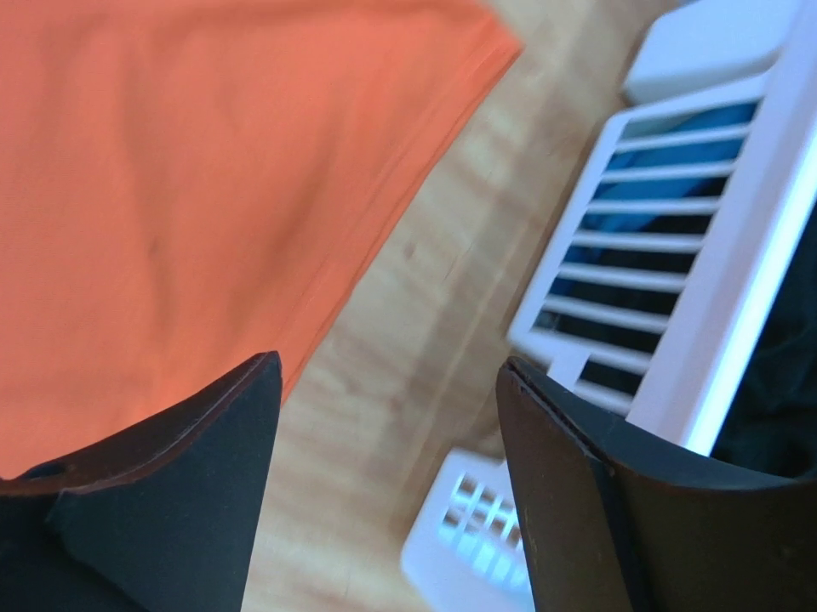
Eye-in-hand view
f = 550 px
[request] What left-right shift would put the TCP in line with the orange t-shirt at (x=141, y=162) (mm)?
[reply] left 102 mm
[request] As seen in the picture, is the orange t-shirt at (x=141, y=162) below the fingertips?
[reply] no
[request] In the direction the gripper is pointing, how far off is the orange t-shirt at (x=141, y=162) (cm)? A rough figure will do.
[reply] 11 cm
